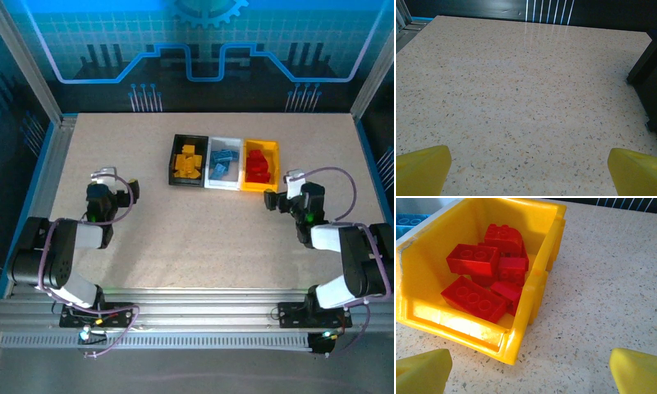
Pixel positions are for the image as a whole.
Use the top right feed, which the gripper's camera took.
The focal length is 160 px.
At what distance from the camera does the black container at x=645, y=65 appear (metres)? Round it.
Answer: The depth is 0.23 metres.
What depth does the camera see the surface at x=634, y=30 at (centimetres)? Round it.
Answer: Roughly 43 centimetres from the viewpoint.
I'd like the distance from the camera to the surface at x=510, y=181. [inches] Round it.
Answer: Somewhere near 6 inches.
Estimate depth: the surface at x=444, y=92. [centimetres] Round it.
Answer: I'd estimate 23 centimetres.
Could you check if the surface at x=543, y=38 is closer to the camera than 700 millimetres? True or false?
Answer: True.
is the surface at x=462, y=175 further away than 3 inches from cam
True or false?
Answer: True.
